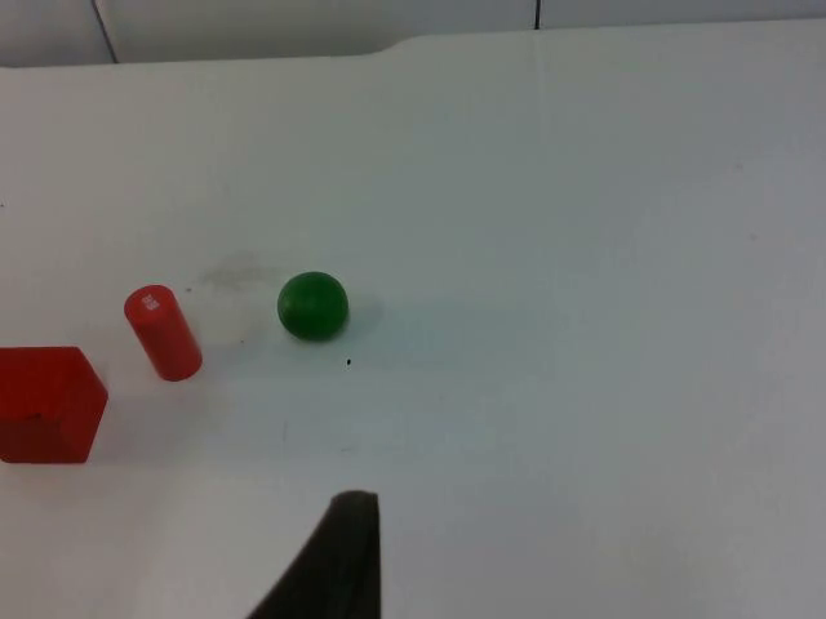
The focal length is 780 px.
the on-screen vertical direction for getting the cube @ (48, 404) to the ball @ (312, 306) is up
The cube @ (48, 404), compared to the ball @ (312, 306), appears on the left side in the image.
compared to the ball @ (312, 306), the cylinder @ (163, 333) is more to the left in this shot.
